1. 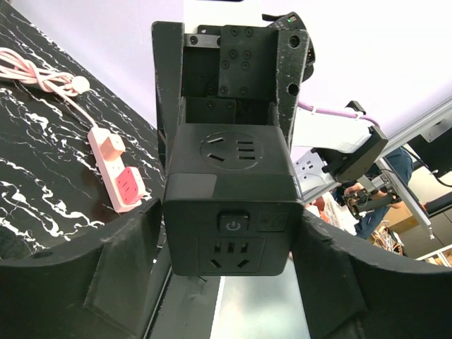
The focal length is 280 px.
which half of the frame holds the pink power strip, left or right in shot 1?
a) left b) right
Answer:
a)
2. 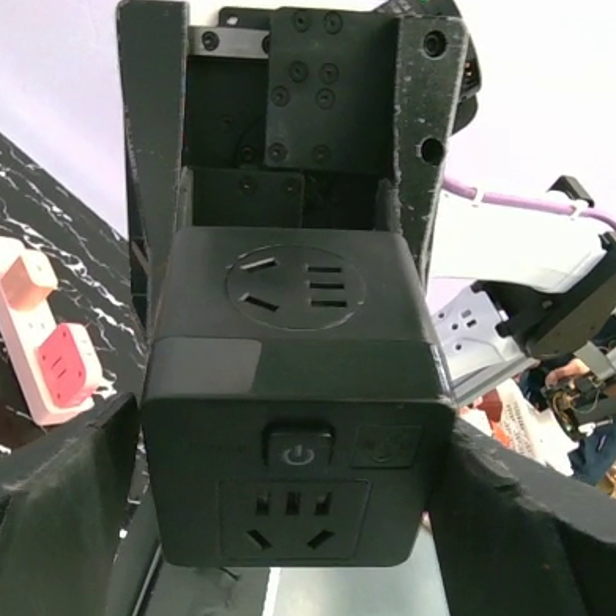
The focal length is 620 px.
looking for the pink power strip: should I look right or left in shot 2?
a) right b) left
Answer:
b)
